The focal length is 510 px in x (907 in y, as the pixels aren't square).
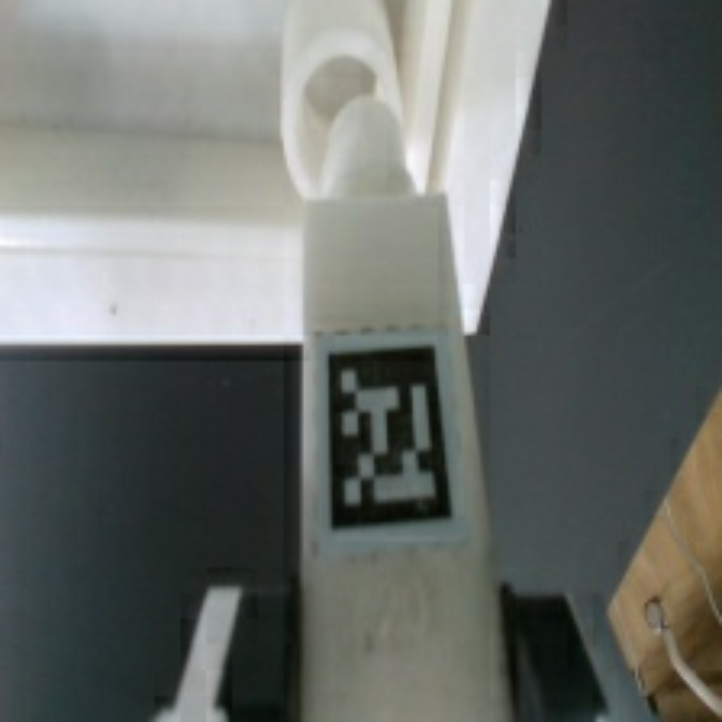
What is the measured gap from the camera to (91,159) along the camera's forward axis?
153 millimetres

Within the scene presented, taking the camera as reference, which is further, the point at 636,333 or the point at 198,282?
the point at 636,333

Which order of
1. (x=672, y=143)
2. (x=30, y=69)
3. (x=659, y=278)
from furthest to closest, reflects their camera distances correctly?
(x=659, y=278)
(x=672, y=143)
(x=30, y=69)

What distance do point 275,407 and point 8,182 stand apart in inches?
4.21

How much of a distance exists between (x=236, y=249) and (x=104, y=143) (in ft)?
0.15

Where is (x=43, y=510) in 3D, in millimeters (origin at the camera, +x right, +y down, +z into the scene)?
(-147, 40, 233)

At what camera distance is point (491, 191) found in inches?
6.01

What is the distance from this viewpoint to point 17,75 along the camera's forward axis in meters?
0.15

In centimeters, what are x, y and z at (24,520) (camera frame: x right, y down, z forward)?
(-15.7, 4.3, 23.4)

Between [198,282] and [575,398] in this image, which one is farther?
[575,398]

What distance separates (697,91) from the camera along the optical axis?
181mm

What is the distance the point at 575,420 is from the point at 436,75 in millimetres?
156

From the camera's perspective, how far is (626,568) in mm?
319

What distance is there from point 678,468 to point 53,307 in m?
0.30

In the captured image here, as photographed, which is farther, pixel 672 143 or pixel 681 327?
pixel 681 327

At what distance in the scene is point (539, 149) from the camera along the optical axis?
18.3 centimetres

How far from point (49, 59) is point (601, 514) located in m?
0.28

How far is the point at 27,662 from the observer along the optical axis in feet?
0.93

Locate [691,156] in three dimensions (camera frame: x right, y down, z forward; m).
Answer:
(0.123, -0.042, 0.192)

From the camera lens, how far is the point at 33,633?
273mm

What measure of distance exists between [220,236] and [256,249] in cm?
1.0

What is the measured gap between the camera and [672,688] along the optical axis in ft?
7.14

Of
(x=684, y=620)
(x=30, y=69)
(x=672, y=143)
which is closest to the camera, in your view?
(x=30, y=69)
